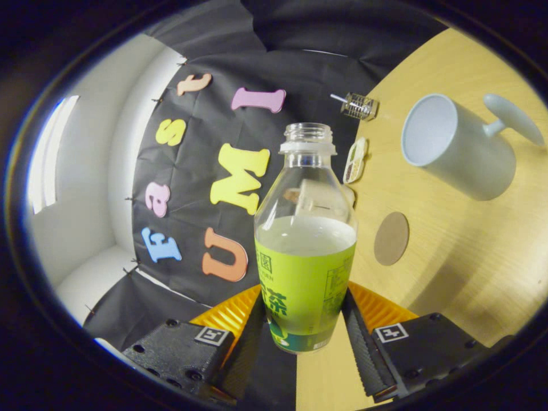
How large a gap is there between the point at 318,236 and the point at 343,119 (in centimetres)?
81.9

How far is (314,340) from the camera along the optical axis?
0.323 ft

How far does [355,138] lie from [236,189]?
0.62 metres

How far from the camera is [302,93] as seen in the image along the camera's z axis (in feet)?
2.35

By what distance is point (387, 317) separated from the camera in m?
0.07

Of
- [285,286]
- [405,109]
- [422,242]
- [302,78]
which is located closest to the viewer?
[285,286]

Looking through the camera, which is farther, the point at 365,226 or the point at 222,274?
the point at 222,274

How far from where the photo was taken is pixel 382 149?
449 millimetres

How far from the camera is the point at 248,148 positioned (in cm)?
83.4

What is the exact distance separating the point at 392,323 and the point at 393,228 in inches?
11.33

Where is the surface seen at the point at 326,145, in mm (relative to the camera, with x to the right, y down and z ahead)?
(28, -39, 94)

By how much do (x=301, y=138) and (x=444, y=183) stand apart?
230 millimetres

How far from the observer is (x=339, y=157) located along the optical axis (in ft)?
2.42

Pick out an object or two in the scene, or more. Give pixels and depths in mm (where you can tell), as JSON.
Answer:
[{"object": "wooden table", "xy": [476, 257]}, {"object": "round brown coaster", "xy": [391, 238], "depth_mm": 288}, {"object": "white mug", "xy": [456, 145]}, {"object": "clear plastic bottle", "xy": [304, 251]}, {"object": "small flat packet", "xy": [355, 160]}]

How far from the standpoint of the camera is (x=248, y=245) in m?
0.90

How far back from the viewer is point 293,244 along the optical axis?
0.09m

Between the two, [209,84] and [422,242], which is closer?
[422,242]

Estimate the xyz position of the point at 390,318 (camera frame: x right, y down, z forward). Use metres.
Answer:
(0.060, 0.072, 0.066)
